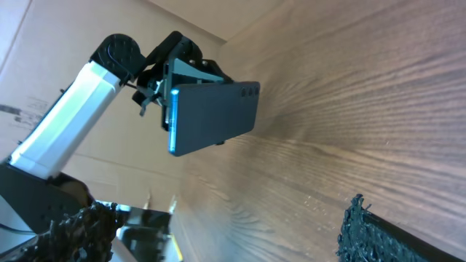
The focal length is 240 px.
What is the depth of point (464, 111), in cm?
22.8
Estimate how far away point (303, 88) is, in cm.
45.0
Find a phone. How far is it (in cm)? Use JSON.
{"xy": [212, 108], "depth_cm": 27.4}
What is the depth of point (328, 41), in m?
0.427
